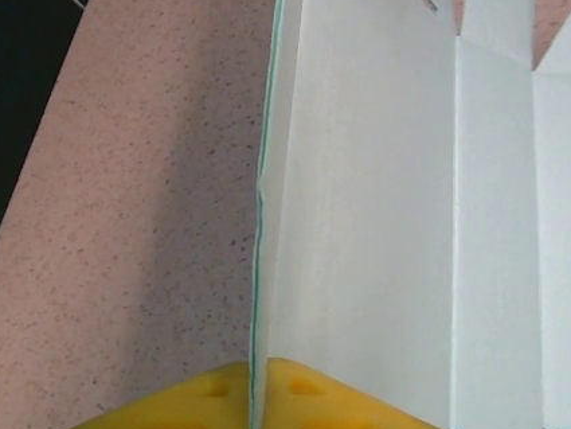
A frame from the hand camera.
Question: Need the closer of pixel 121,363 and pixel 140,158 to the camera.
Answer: Pixel 121,363

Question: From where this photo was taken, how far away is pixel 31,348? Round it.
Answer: Around 0.39 meters

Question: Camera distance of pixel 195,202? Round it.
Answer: Around 0.37 meters

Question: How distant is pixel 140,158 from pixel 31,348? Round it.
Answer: Around 0.17 meters

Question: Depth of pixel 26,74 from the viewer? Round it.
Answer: Around 0.48 meters

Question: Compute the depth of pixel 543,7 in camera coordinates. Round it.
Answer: Around 0.32 meters

